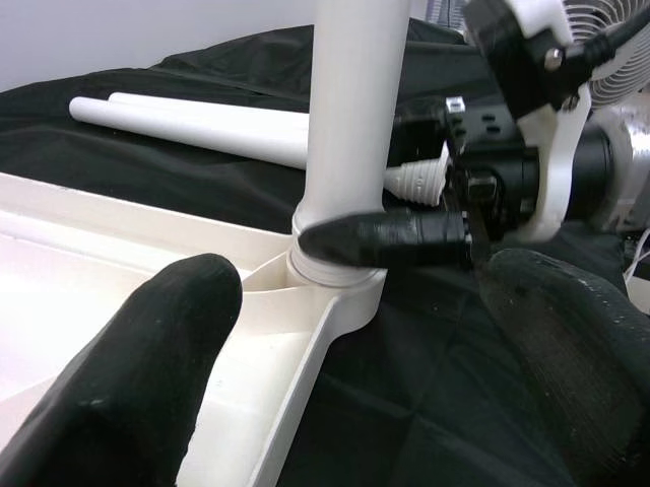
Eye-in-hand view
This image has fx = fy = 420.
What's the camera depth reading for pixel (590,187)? About 19.3 centimetres
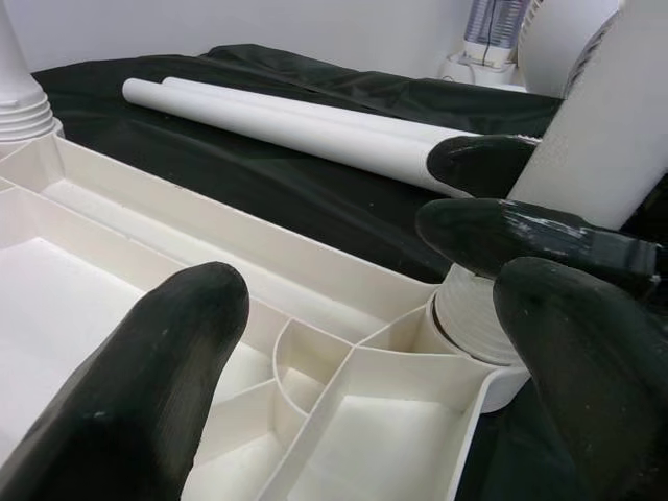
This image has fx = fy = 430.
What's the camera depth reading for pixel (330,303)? About 28.7 centimetres
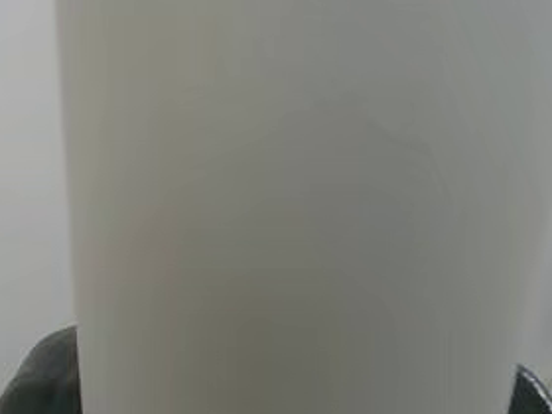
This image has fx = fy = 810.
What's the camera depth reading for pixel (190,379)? About 5.3 centimetres
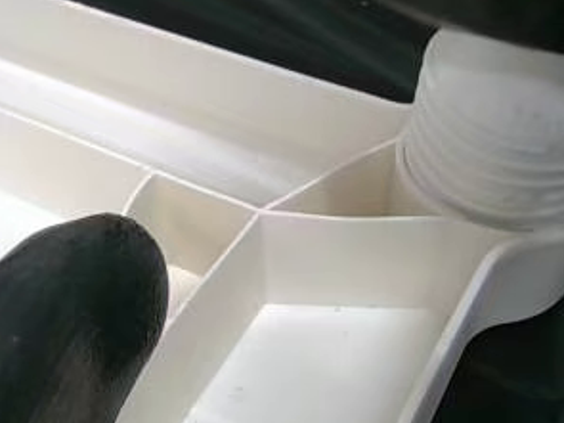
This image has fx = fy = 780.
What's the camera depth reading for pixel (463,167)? About 20.2 centimetres
